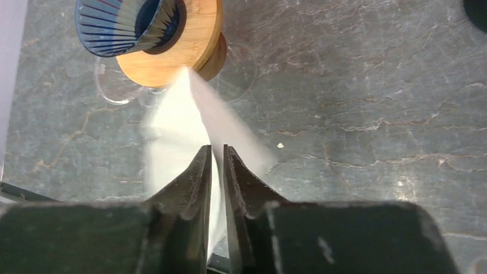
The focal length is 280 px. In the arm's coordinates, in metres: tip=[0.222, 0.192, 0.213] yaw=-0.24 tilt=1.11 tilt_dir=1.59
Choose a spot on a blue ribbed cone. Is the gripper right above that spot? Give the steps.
Blue ribbed cone: pixel (126, 8)
Going straight down, the gripper lands at: (300, 158)
Offset right in the picture ≈ -0.115 m
Offset up in the picture ≈ 0.139 m
Picture right, in the arm's axes = (cos(yaw), sin(yaw)) = (cos(-0.24), sin(-0.24)) = (0.971, -0.238)
Picture up, in the arm's axes = (-sin(yaw), cos(yaw)) = (0.238, 0.971)
Move = offset right · picture right + offset up · picture up = -0.115 · (0.971, -0.238) + 0.139 · (0.238, 0.971) = (-0.079, 0.162) m
New position = tip + move = (0.222, 0.192) + (-0.079, 0.162) = (0.143, 0.354) m
Distance to move = √((-0.079)² + 0.162²) = 0.180 m
Lined up (within 0.02 m)? 0.180 ≥ 0.02, so no
